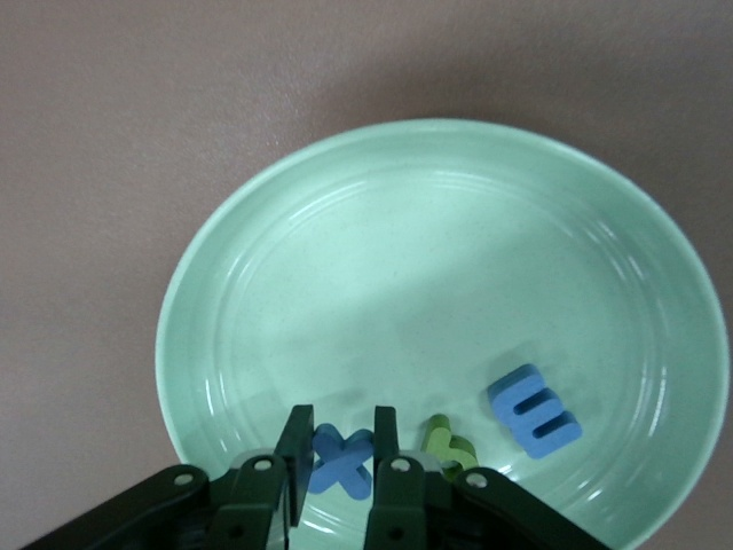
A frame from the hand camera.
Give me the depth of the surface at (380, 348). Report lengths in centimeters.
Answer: 18 cm
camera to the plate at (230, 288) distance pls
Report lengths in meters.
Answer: 0.17 m
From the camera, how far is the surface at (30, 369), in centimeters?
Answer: 20 cm
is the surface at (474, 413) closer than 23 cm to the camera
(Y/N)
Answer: Y
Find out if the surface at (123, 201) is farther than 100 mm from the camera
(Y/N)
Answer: Y
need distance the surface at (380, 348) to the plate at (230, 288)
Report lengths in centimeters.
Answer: 6 cm
